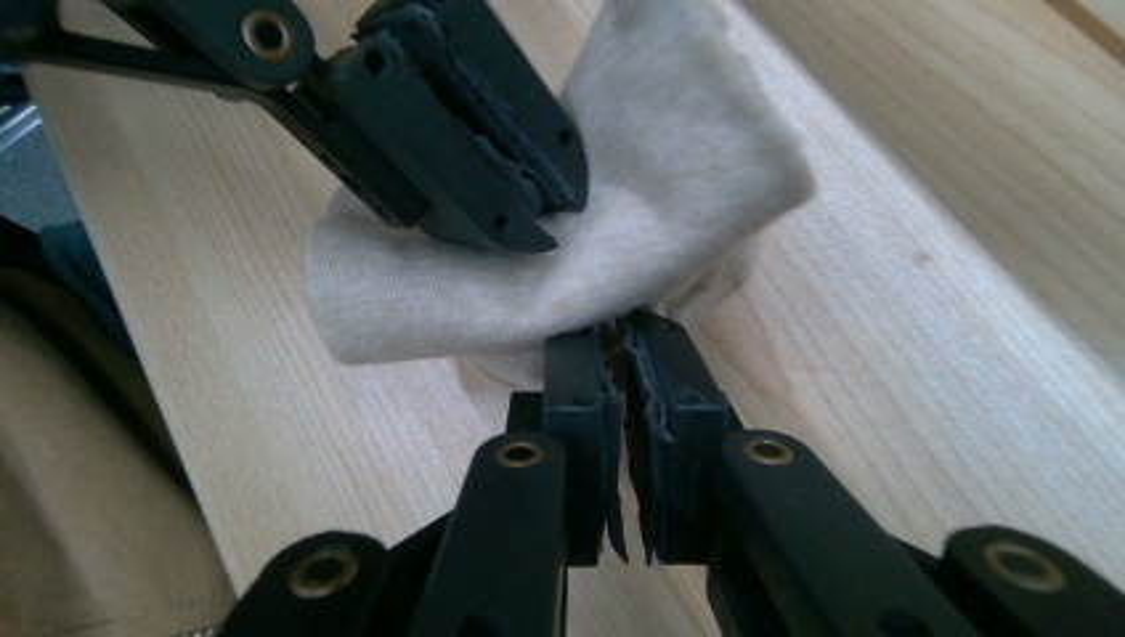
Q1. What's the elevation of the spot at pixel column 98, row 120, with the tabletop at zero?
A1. Relative to the tabletop, the height of the spot at pixel column 98, row 120 is 0 mm.

